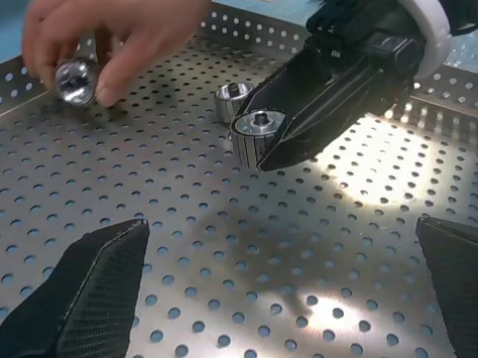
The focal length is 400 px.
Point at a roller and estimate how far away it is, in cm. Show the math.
Pixel: (76, 80)
Endpoints: (71, 104), (80, 55)
Apparent size = sqrt((80 - 71)^2 + (104 - 55)^2) = 50 px
Actual size: about 3.9 cm
Distance = focal length * actual size / apparent size = 400 * 3.9 / 50 = 31.2 cm
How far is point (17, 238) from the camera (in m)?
0.232
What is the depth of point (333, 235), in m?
0.247
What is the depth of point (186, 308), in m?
0.205
